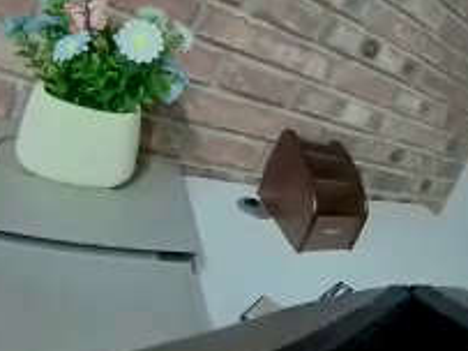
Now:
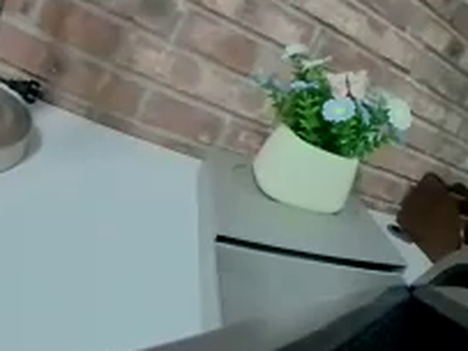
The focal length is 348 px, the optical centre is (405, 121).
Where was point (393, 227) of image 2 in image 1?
[248, 201]
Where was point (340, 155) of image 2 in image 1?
[104, 111]
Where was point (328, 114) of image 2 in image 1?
[61, 53]
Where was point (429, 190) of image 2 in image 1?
[286, 151]
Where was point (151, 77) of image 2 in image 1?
out of view
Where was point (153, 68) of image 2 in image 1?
out of view
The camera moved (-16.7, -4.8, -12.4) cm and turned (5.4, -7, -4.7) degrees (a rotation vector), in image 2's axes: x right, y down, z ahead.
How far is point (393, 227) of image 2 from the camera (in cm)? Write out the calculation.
Same point in image 1: (248, 201)
Lens distortion: too large to triangulate
Estimated depth ≈ 64.4 cm
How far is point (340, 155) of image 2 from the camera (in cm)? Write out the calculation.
Same point in image 1: (104, 111)
Lens distortion: too large to triangulate
Estimated depth ≈ 42.0 cm
